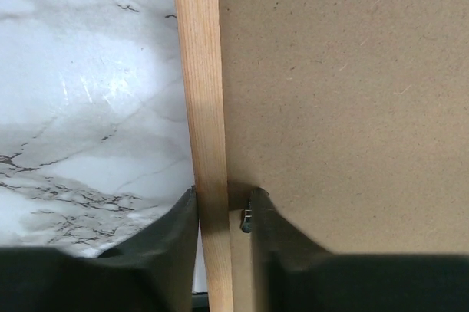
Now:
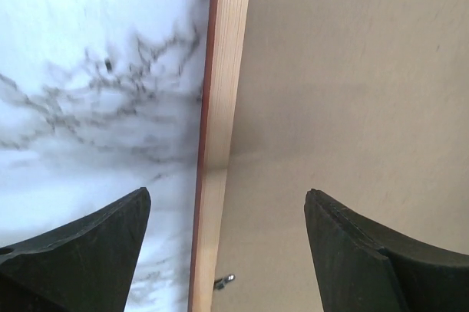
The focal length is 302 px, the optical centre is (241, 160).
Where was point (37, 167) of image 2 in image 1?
[31, 27]
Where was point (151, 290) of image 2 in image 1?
hidden
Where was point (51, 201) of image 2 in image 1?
[52, 86]
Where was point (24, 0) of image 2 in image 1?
out of view
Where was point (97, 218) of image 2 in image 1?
on the gripper
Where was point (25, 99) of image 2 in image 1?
out of view
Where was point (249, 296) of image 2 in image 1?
hidden
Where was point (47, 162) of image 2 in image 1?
[46, 20]
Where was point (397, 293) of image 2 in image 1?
on the gripper
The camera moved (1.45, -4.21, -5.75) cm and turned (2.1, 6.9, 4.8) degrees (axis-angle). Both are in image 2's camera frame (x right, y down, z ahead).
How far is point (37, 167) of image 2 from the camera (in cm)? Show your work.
In image 1: (31, 27)
Lens distortion: small
With the camera's turn undone = (31, 27) rotated by (-2.1, -6.9, -4.8) degrees = (-36, 48)
Parallax in y = 48 - 167 = -119 px
Pixels from centre = 48 - 160 = -112 px
Depth = (focal length * move down - pixels from centre * move ahead) / parallax = (302 * (-4.21) - (-112) * (-5.75)) / (-119) = (-1271.42 - 644) / (-119) = -1915.42 / (-119) = 16.1 cm
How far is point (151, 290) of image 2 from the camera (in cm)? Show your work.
In image 1: hidden, so can't triangulate
Depth ≈ 22.1 cm
